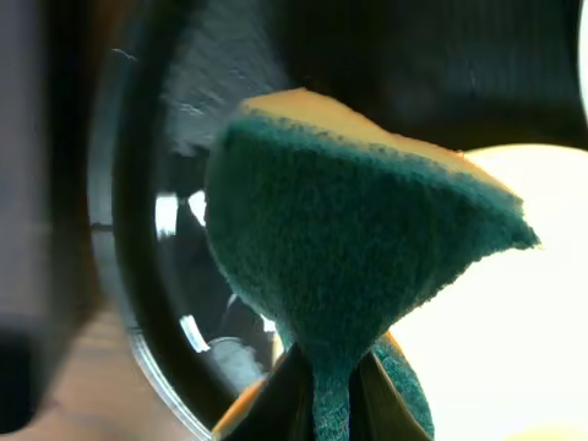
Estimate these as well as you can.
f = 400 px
Question: Between the teal sponge at 352,233 and the point at 341,31, how much farther out is the latter, in metres? Digits only.
Answer: 0.065

